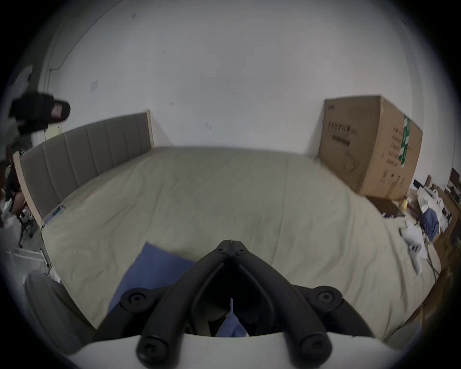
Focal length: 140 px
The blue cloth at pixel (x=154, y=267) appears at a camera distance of 21.3 centimetres.
